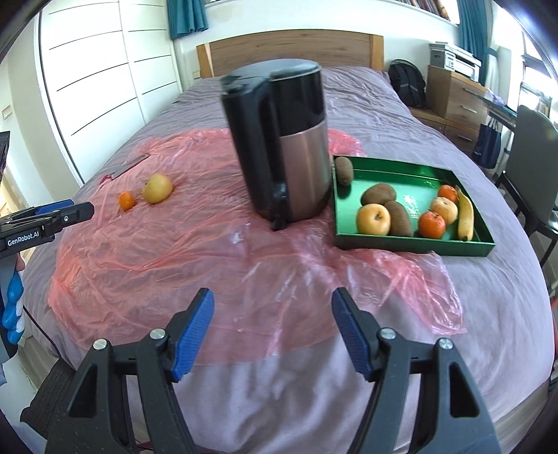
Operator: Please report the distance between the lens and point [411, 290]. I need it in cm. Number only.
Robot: 20.0
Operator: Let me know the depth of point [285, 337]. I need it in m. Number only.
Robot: 0.208
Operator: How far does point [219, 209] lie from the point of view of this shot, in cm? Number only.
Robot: 37.5
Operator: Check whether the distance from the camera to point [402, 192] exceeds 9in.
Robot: yep
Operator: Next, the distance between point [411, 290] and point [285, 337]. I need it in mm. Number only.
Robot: 151
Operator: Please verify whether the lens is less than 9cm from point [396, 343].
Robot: yep
